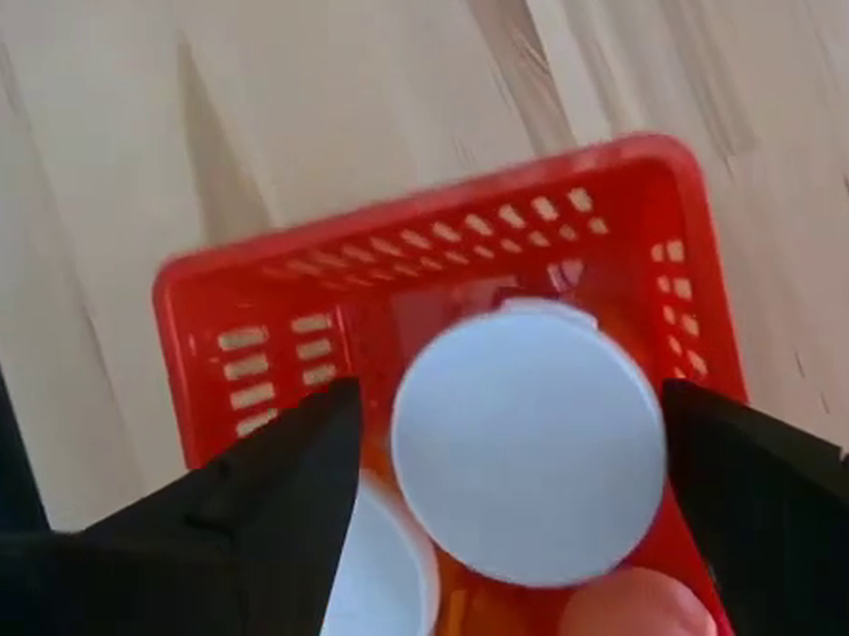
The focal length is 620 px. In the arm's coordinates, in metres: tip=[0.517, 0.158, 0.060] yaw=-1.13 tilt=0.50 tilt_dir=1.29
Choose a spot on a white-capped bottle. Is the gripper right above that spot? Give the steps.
White-capped bottle: pixel (530, 435)
Going straight down, the gripper lands at: (519, 401)
Offset right in the picture ≈ 0.006 m
Offset up in the picture ≈ -0.002 m
Picture right, in the arm's axes = (cos(yaw), sin(yaw)) = (cos(-1.13), sin(-1.13)) = (0.427, -0.904)
Picture up, in the arm's axes = (-sin(yaw), cos(yaw)) = (0.904, 0.427)
Move = offset right × picture right + offset up × picture up = 0.006 × (0.427, -0.904) + (-0.002) × (0.904, 0.427) = (0.001, -0.006) m
Goal = tip + move = (0.517, 0.158) + (0.001, -0.006) = (0.518, 0.152) m
Length of the move = √(0.001² + (-0.006)²) = 0.006 m
Lined up (within 0.02 m)? 0.006 < 0.02, so yes
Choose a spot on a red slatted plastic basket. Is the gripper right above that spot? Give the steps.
Red slatted plastic basket: pixel (225, 314)
Going straight down, the gripper lands at: (519, 401)
Offset right in the picture ≈ -0.081 m
Offset up in the picture ≈ 0.013 m
Picture right, in the arm's axes = (cos(yaw), sin(yaw)) = (cos(-1.13), sin(-1.13)) = (0.427, -0.904)
Picture up, in the arm's axes = (-sin(yaw), cos(yaw)) = (0.904, 0.427)
Move = offset right × picture right + offset up × picture up = -0.081 × (0.427, -0.904) + 0.013 × (0.904, 0.427) = (-0.023, 0.079) m
Goal = tip + move = (0.517, 0.158) + (-0.023, 0.079) = (0.494, 0.237) m
Length of the move = √((-0.023)² + 0.079²) = 0.082 m
Lined up (within 0.02 m)? 0.082 ≥ 0.02, so no
